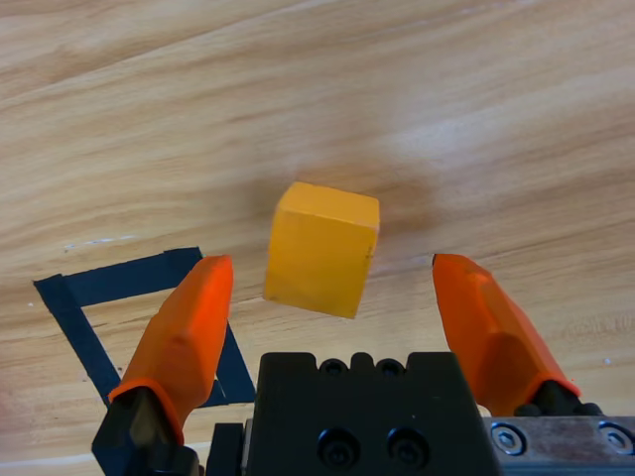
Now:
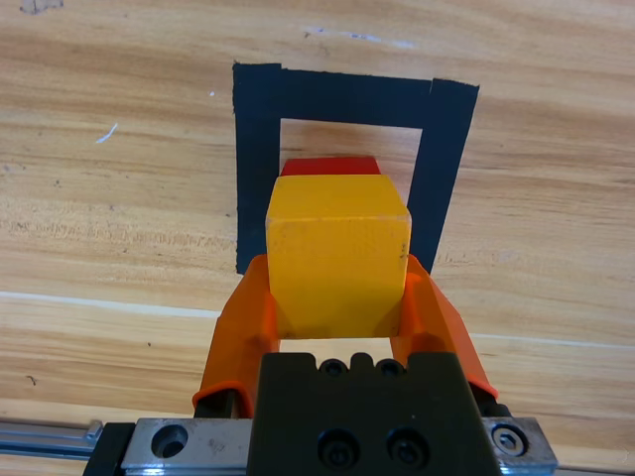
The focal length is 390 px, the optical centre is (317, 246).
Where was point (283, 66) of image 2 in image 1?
[63, 275]
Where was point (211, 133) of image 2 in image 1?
[44, 329]
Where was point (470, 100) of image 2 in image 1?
[197, 257]
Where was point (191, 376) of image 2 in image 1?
out of view
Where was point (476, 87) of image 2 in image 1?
[196, 248]
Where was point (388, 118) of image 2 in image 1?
[149, 287]
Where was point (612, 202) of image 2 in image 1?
[368, 297]
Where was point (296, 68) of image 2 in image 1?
[71, 273]
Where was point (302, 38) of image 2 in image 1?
[64, 254]
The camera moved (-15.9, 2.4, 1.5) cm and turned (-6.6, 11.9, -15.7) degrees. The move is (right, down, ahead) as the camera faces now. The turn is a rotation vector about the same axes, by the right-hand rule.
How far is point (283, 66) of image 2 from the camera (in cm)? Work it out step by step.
In image 1: (63, 275)
Lens distortion: small
Corrected for the turn = (63, 275) rotated by (6.6, -11.9, 15.7) degrees = (-66, 136)
Parallax in x = -66 - 283 = -349 px
Pixels from centre = -66 - 317 = -383 px
Depth = (focal length · move right - pixels from centre · move ahead) / parallax = (390 · (-15.9) - (-383) · 1.5) / (-349) = (-6201 - (-574.5)) / (-349) = -5626.5 / (-349) = 16.1 cm
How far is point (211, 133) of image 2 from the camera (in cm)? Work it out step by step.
In image 1: (44, 329)
Lens distortion: small
Corrected for the turn = (44, 329) rotated by (6.6, -11.9, 15.7) degrees = (-105, 192)
Parallax in x = -105 - 211 = -316 px
Pixels from centre = -105 - 317 = -422 px
Depth = (focal length · move right - pixels from centre · move ahead) / parallax = (390 · (-15.9) - (-422) · 1.5) / (-316) = (-6201 - (-633)) / (-316) = -5568 / (-316) = 17.6 cm
